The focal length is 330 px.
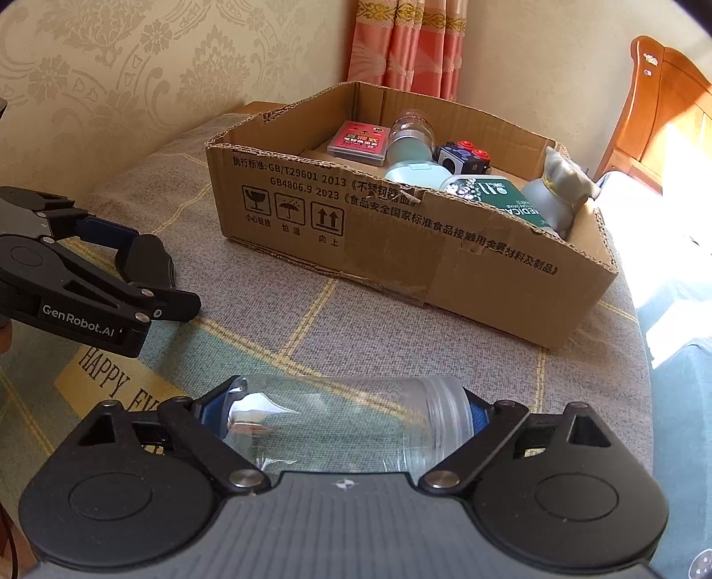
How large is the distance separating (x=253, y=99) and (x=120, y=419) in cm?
58.0

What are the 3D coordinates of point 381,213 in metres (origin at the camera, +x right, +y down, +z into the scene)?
(0.020, -0.048, 0.169)

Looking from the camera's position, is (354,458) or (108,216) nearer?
(354,458)

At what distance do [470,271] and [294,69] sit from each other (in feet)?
2.032

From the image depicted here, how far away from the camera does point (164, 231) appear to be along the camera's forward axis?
241 millimetres

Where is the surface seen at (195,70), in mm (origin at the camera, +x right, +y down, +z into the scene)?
(-204, -323, 335)

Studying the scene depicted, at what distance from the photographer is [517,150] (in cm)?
31.4

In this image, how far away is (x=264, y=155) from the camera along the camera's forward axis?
6.62 inches

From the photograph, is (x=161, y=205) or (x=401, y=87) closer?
(x=161, y=205)

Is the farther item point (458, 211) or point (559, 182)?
point (559, 182)

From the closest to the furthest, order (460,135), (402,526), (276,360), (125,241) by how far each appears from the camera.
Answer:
(402,526), (276,360), (125,241), (460,135)

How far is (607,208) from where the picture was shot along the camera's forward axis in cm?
83.9

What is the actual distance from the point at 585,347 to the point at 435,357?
0.420 feet

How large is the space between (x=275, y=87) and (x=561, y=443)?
671 millimetres

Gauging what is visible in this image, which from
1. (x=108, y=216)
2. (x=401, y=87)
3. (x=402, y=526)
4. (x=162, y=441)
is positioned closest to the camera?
(x=402, y=526)

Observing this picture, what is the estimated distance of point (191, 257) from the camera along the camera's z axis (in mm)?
224

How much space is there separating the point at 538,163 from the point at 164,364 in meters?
0.412

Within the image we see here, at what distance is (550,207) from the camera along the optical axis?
7.91 inches

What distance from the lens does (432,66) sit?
77.6 centimetres

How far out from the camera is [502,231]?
0.484ft

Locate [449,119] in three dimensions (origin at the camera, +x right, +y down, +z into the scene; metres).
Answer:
(0.121, -0.213, 0.322)

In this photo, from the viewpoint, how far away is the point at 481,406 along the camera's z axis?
0.102 metres
